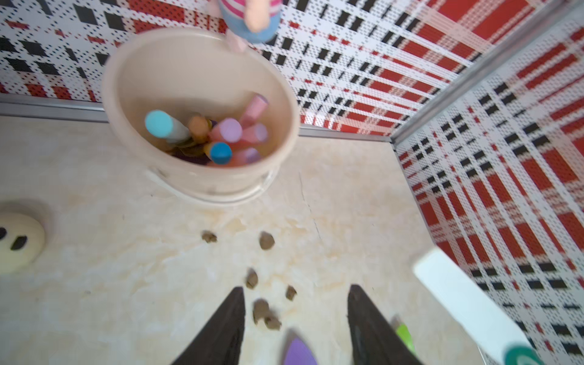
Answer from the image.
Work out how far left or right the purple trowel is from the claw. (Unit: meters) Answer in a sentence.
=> In the left-right direction, the purple trowel is displaced from the claw by 0.006 m to the right.
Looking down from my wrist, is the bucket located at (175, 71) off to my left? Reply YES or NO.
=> YES.
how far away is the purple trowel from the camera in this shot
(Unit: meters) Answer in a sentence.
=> The range from the camera to the purple trowel is 0.320 m.
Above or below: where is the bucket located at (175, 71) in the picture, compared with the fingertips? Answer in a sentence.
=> The bucket located at (175, 71) appears above the fingertips in the picture.
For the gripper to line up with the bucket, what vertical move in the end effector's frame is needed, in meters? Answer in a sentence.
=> Relative to where the jaws point in the wrist view, the bucket is 0.086 m up.
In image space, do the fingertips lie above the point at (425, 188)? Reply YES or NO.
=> NO.
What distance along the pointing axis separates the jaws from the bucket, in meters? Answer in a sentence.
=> Counting only the direction the gripper points, the bucket is ahead of the jaw tips by 0.255 m.
